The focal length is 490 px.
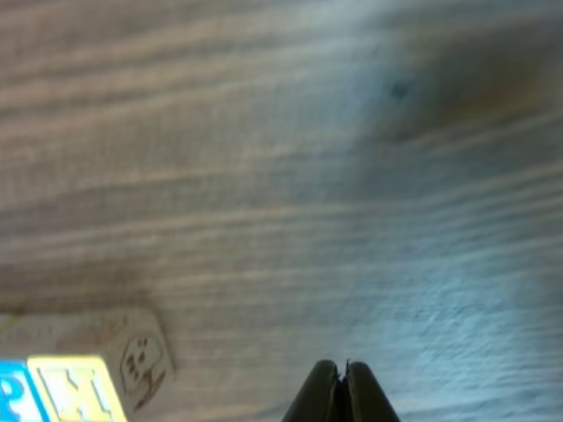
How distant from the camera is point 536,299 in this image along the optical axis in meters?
0.136

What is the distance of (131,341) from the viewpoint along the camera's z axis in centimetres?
16.9

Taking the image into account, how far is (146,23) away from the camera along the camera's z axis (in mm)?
144

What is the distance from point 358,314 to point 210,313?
0.053 metres

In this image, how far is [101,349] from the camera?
6.36 inches

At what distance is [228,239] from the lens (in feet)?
0.530

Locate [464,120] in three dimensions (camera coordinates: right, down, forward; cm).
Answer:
(4.9, -2.4, 12.5)

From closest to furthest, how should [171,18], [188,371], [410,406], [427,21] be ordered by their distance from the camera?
[427,21] → [171,18] → [410,406] → [188,371]

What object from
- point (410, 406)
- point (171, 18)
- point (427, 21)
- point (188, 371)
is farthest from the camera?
point (188, 371)

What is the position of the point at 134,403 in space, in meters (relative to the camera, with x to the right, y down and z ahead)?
(-0.048, 0.063, 0.167)

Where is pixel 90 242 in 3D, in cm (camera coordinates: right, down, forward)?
(-6.6, 1.1, 18.0)

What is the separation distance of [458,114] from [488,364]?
0.263 ft

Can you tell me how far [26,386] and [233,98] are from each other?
11.8 cm

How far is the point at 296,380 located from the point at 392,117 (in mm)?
100

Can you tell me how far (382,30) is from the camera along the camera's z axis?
12.4cm

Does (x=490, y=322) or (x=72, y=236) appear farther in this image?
(x=72, y=236)

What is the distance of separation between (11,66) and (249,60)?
0.080m

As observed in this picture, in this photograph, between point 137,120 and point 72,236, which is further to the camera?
point 72,236

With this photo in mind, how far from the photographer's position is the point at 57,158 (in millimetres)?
171

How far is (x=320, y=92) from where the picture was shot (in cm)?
13.5

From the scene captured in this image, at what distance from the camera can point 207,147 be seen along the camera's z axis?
0.152m

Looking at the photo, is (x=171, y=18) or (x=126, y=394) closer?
(x=171, y=18)

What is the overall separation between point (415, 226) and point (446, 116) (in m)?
0.033
